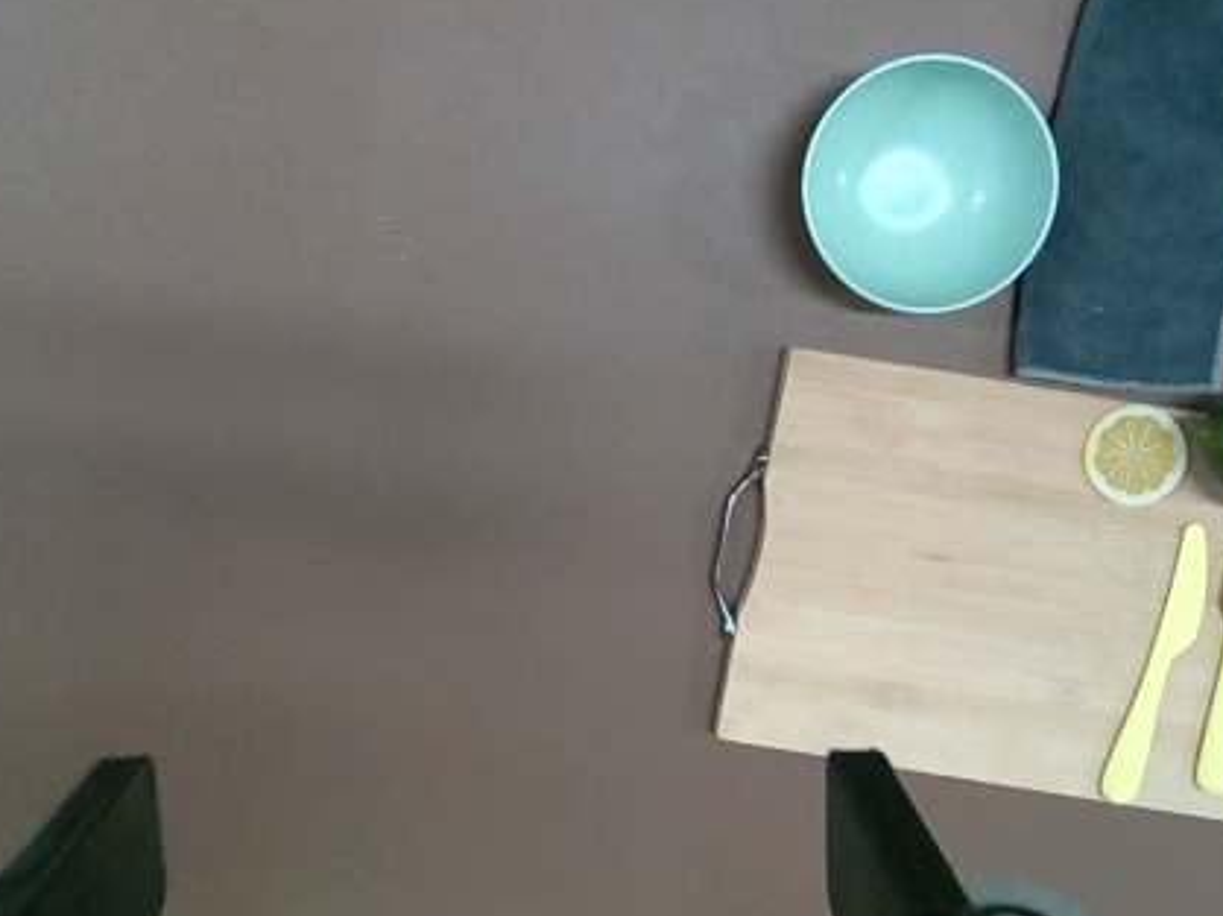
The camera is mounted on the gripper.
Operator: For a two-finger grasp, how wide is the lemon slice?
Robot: about 5.8 centimeters
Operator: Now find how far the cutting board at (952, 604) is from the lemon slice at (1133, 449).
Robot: about 13.4 centimeters
